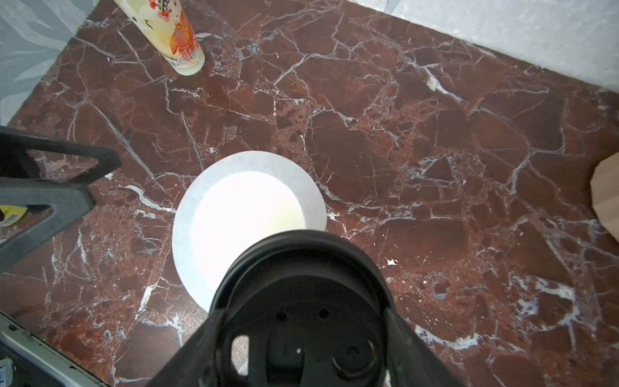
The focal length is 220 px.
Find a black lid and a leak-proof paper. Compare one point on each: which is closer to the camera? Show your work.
Black lid: at (301, 294), depth ~ 8.3 cm
Leak-proof paper: at (246, 205), depth ~ 17.2 cm
Compare the depths: 8.3 < 17.2
Answer: black lid
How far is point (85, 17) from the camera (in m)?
0.44
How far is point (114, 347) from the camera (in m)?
0.31
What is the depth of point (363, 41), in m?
0.40
